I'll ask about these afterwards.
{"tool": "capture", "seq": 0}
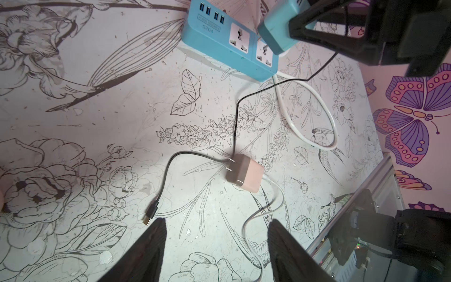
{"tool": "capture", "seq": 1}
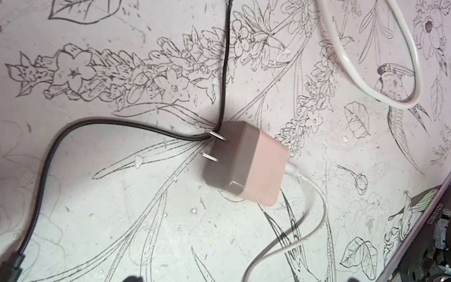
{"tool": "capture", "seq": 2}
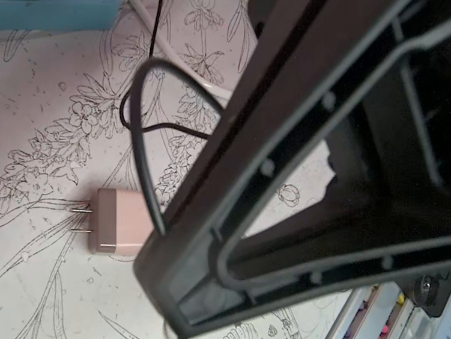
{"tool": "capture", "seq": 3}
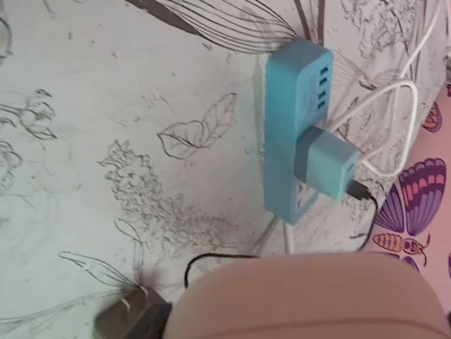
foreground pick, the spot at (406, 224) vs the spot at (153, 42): the spot at (153, 42)
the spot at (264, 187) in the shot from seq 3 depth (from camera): 39.4 cm
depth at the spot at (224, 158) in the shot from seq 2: 8.1 cm
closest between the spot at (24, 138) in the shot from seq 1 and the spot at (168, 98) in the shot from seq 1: the spot at (24, 138) in the shot from seq 1
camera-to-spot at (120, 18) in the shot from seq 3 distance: 21.2 cm
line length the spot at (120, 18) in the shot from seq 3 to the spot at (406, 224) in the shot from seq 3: 71.4 cm
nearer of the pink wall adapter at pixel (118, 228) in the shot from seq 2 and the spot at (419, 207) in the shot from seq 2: the spot at (419, 207) in the shot from seq 2
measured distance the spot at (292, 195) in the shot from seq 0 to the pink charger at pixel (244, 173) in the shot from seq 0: 14.4 cm
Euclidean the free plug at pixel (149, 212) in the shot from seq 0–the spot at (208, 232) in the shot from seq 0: 8.5 cm
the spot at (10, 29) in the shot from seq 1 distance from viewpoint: 14.3 cm
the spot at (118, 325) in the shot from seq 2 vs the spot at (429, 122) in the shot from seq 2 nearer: the spot at (429, 122) in the shot from seq 2
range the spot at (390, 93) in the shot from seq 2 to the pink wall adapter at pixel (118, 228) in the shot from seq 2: 20.9 cm
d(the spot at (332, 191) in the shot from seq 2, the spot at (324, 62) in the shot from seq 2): 4.9 cm
